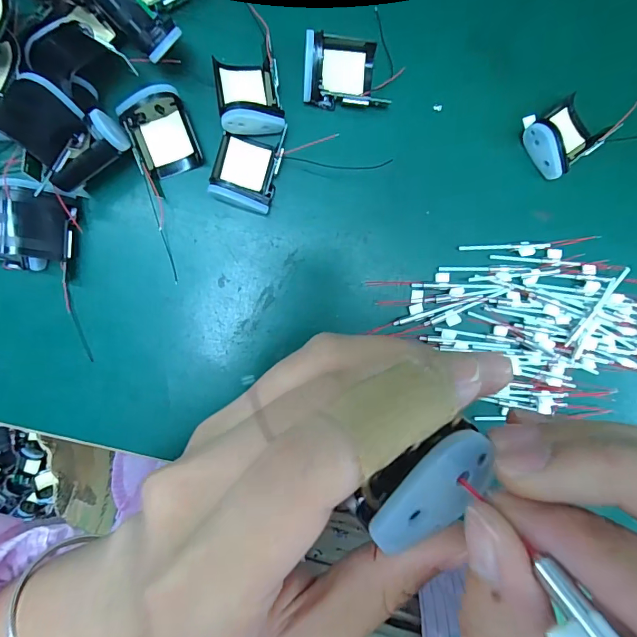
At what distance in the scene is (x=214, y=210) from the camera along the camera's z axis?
0.842 ft

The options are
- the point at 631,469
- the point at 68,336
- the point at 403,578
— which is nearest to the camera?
the point at 631,469

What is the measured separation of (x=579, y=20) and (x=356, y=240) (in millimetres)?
200

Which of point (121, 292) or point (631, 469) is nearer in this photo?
point (631, 469)

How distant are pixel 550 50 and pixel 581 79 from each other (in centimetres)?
2.7

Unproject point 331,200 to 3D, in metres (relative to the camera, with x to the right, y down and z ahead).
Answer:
(0.008, -0.073, 0.263)

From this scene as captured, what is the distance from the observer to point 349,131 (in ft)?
0.855

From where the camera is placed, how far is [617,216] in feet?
0.900

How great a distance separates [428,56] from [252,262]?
16.7 centimetres

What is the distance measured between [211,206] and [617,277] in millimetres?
258

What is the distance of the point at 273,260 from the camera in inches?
10.27

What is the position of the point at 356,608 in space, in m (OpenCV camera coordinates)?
(0.009, 0.073, 0.106)

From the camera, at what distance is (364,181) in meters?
0.264

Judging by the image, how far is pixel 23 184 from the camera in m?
0.223

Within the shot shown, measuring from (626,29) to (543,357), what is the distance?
0.217 meters

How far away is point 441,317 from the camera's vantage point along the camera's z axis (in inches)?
10.56

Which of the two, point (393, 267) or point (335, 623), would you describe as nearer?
point (335, 623)

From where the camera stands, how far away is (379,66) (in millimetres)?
258

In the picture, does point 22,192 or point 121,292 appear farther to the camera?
point 121,292

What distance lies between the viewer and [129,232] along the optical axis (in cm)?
25.7

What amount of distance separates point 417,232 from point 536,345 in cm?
10.4

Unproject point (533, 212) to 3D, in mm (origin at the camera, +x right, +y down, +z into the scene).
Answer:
(139, -69, 273)

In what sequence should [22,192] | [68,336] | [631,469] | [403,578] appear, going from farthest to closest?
[68,336] > [22,192] > [403,578] > [631,469]
